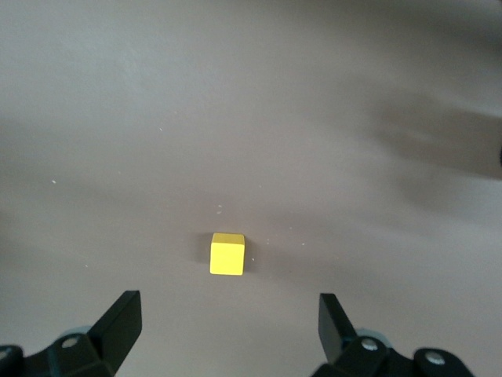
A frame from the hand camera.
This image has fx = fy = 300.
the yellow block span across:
53mm
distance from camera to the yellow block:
457mm
